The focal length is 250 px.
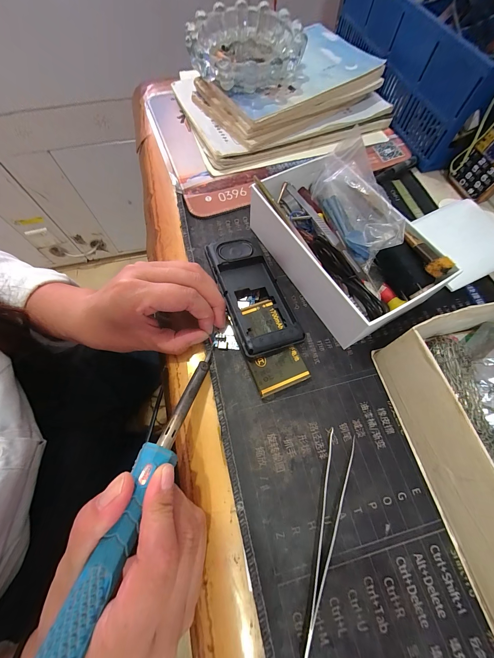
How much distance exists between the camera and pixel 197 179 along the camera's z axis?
0.301m

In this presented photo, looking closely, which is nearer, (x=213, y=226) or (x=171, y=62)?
(x=213, y=226)

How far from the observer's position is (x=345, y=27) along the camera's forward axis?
396 millimetres

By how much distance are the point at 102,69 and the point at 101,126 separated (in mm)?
133

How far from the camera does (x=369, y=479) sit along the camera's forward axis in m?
0.188

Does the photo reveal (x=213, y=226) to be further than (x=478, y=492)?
Yes

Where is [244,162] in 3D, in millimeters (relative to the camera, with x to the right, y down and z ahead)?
(-3, -201, 305)

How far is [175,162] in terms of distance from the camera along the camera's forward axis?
0.315 metres

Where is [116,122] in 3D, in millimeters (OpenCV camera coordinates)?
(-373, -590, 723)

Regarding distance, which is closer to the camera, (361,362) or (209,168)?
(361,362)

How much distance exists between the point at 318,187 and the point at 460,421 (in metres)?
0.224

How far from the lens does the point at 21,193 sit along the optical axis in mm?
839

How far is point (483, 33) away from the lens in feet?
0.922

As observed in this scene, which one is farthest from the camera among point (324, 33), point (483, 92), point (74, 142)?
point (74, 142)

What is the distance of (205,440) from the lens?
20.1 centimetres

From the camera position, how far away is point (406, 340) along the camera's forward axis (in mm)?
180

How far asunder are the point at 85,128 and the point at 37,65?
13.9 centimetres

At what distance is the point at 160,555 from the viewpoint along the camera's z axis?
120mm

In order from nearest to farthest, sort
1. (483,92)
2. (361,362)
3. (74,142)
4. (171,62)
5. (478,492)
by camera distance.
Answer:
(478,492) < (361,362) < (483,92) < (171,62) < (74,142)

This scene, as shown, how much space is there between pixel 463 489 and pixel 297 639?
13.8 centimetres

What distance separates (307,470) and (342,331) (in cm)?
11.3

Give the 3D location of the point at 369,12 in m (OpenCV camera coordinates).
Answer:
(0.173, -0.447, 0.358)

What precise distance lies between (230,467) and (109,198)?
1073mm
